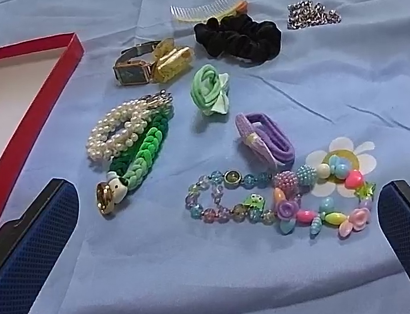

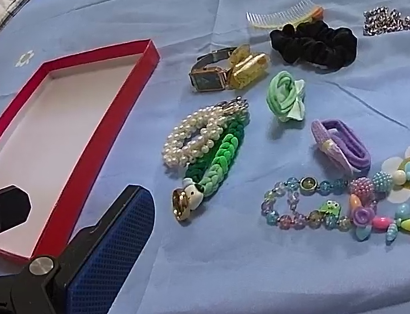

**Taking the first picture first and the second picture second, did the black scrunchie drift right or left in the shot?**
right

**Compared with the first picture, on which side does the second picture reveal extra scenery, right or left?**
left

